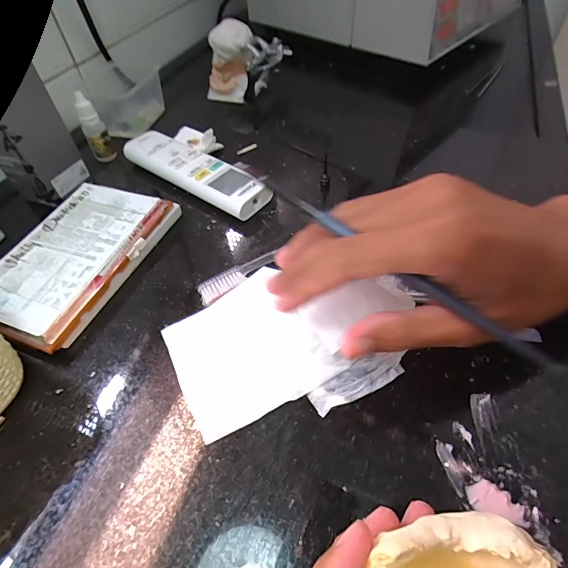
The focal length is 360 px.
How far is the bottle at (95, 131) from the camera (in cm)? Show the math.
Opposite edges: (75, 90), (110, 161)
Actual size parallel to the image plane ≈ 9.1 cm
Apparent size = √((110 - 75)² + (161 - 90)²) = 79 px
Distance = focal length · actual size / apparent size = 360 · 9.1 / 79 = 41.5 cm
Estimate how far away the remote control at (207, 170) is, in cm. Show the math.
Opposite edges: (133, 138), (263, 207)
Actual size parallel to the image plane ≈ 14.8 cm
Apparent size = √((263 - 133)² + (207 - 138)²) = 147 px
Distance = focal length · actual size / apparent size = 360 · 14.8 / 147 = 36.2 cm
